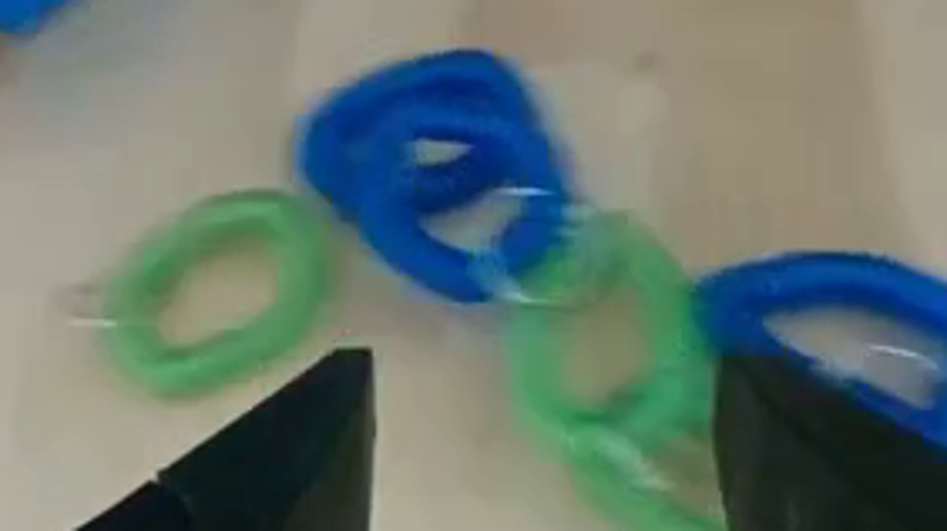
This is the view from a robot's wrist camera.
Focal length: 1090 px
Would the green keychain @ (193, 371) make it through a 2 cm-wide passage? no
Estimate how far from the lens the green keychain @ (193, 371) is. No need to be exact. 24 cm
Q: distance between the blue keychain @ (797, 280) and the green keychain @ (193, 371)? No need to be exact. 13 cm
